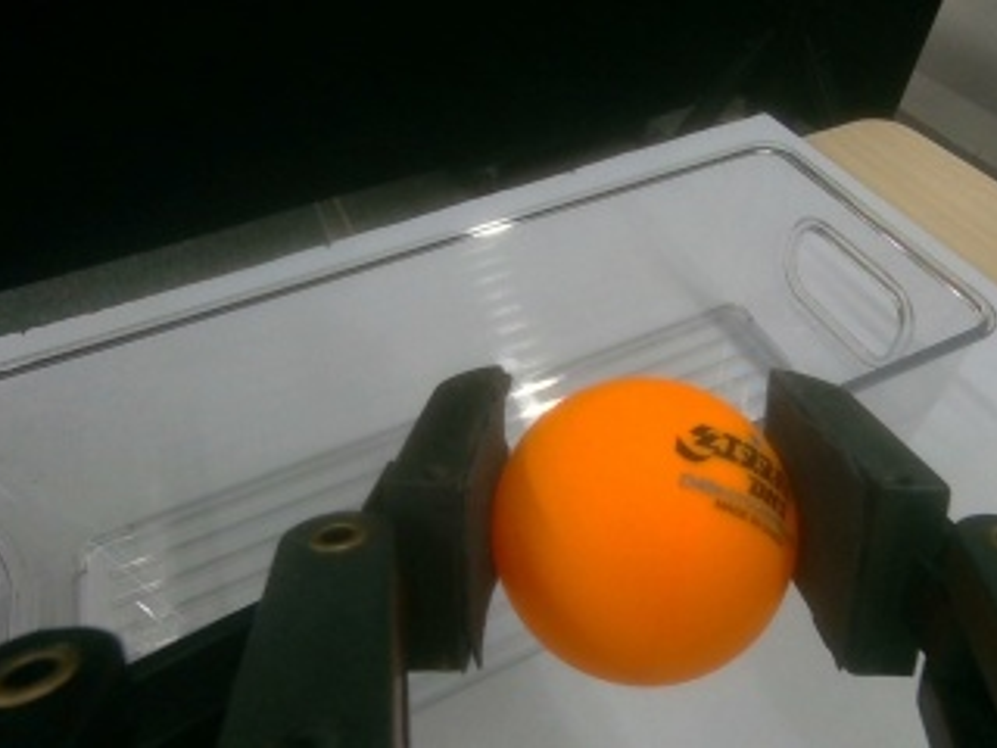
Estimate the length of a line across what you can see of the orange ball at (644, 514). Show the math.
True size: about 3.6 cm
Edges: (644, 378), (644, 684)
Size in the image = 684 - 378 = 306 px
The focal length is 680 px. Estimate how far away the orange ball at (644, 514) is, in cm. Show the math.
Depth = focal length * true size / size in the image = 680 * 3.6 / 306 = 8.0 cm
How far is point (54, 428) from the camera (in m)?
0.18
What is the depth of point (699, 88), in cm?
136.1
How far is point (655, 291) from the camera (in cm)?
25.9
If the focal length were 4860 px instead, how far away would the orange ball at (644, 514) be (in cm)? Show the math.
Depth = focal length * true size / size in the image = 4860 * 3.6 / 306 = 57.2 cm
